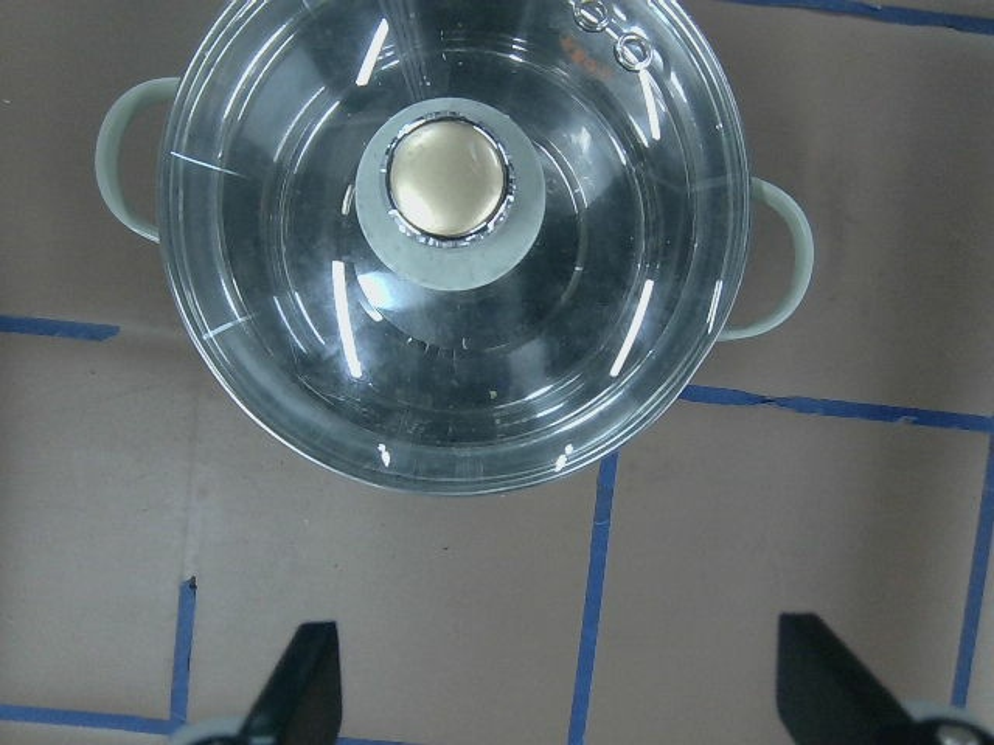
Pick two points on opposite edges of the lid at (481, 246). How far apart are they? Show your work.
Physical span ~ 23.9 cm
Opposite edges: (163, 246), (746, 246)
Span in the image = 746 - 163 = 583 px
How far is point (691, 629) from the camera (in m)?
0.44
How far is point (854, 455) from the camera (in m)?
0.44
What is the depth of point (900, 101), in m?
0.43
